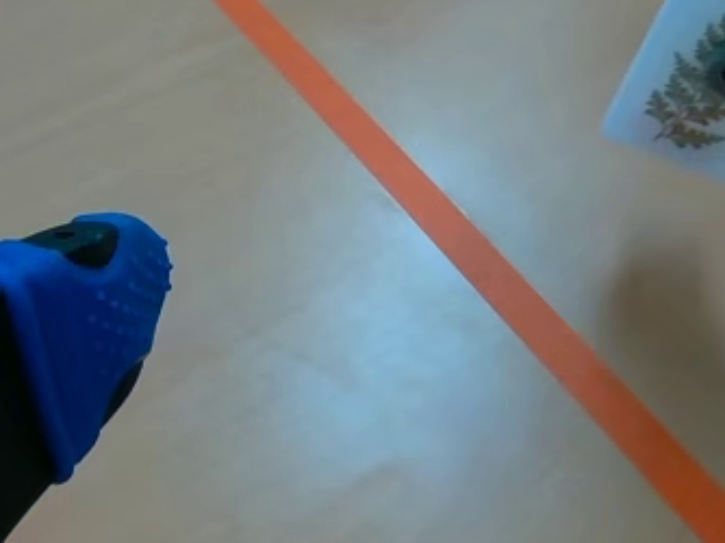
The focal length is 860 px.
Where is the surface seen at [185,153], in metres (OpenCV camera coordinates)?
(-0.079, -0.054, 0.390)

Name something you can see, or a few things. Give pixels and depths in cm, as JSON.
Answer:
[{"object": "pressed fern leaf", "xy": [713, 61], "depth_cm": 26.9}]

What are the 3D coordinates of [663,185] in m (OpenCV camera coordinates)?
(0.134, -0.038, 0.369)

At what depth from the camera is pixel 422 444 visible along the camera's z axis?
1.042 feet

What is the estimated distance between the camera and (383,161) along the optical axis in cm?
38.3

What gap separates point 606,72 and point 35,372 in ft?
1.19

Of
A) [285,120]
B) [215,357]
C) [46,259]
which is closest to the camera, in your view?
[46,259]

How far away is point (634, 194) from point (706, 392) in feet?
0.31

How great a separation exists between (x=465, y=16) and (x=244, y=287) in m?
0.18

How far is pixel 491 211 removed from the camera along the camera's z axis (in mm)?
367

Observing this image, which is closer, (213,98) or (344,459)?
(344,459)

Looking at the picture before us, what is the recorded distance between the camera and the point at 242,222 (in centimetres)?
36.9

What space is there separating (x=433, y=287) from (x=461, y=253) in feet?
0.07

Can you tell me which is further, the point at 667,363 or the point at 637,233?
the point at 637,233

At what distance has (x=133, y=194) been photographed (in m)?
0.38

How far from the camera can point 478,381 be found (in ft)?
1.08

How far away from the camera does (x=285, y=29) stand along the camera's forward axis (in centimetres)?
42.7

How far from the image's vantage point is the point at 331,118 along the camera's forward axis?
1.301 feet
